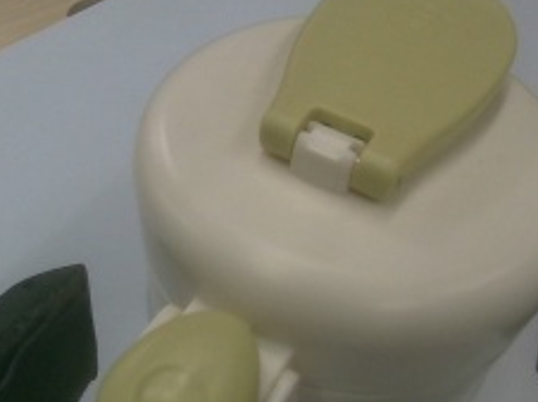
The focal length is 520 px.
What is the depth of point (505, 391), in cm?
18.5
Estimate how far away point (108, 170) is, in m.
0.240
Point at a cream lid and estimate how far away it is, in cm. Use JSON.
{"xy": [358, 241], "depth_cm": 7.3}
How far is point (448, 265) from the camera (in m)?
0.072
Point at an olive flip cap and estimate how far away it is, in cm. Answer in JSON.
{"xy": [405, 67], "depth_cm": 8.3}
